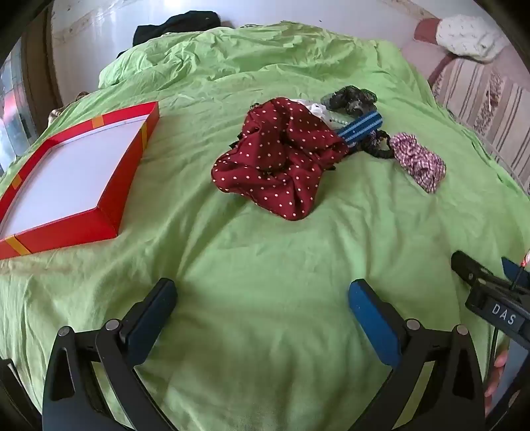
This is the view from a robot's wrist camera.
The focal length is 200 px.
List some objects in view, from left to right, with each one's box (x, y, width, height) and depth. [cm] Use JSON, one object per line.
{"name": "red polka dot scrunchie", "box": [211, 97, 137, 123], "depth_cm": 13.4}
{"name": "white scrunchie", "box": [290, 99, 58, 31], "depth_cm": 21.0}
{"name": "black sheer scrunchie", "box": [322, 86, 55, 32], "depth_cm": 26.3}

